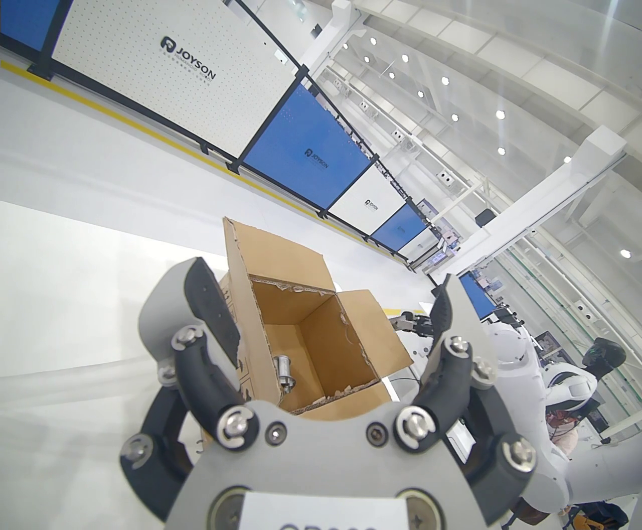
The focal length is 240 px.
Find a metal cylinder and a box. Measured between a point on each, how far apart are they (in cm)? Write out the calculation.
Metal cylinder: at (282, 361), depth ≈ 50.0 cm
Box: at (339, 341), depth ≈ 57.4 cm
Gap in the image plane ≈ 12.7 cm
Depth gap = 57.4 - 50.0 = 7.4 cm
Distance = sqrt(gap in the image plane^2 + depth gap^2) = sqrt(12.7^2 + 7.4^2) = 14.7 cm
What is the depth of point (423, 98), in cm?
624.4
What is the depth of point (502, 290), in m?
6.46
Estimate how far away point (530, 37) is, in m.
3.46
